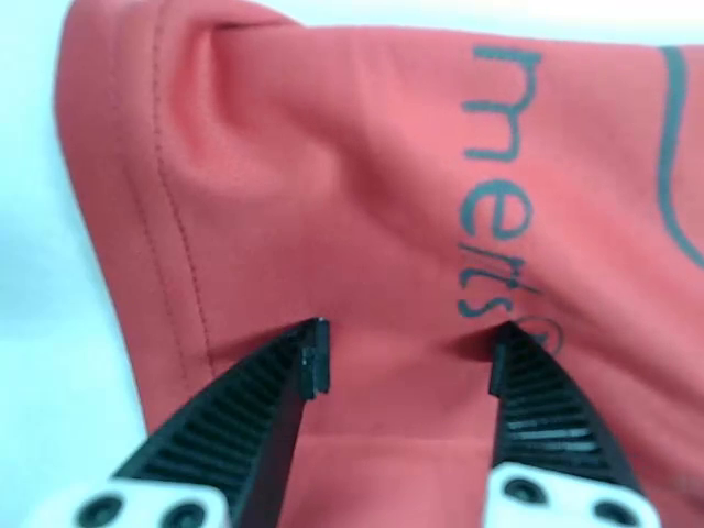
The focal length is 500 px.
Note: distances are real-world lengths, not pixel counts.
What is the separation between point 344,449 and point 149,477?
72mm

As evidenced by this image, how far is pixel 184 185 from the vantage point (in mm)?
101

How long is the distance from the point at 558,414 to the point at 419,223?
0.045m

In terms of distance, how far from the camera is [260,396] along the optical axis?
0.317 feet

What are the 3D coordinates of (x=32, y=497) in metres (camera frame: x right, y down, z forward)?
(-0.091, 0.066, 0.141)

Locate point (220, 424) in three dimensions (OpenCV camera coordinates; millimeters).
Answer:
(-24, 29, 90)

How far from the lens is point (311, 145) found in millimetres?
102

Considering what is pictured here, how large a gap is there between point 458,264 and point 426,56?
0.045 m

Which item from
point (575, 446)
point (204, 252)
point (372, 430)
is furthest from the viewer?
point (372, 430)

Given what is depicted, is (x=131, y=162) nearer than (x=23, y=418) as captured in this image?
Yes

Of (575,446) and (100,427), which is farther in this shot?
(100,427)

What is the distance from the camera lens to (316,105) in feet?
0.318

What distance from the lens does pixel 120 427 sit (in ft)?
0.427

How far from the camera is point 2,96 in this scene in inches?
3.88

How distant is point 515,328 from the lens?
0.118 m

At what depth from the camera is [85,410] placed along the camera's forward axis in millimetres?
129

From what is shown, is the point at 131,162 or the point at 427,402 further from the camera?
the point at 427,402

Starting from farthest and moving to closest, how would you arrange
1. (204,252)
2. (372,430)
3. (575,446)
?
1. (372,430)
2. (204,252)
3. (575,446)

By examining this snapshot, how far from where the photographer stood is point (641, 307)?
11.4 centimetres

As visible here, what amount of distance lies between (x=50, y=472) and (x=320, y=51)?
0.131 m

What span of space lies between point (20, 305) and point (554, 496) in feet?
0.386

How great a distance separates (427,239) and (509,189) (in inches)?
0.78

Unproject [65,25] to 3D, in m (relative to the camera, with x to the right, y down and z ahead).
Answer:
(-0.052, -0.044, 0.091)
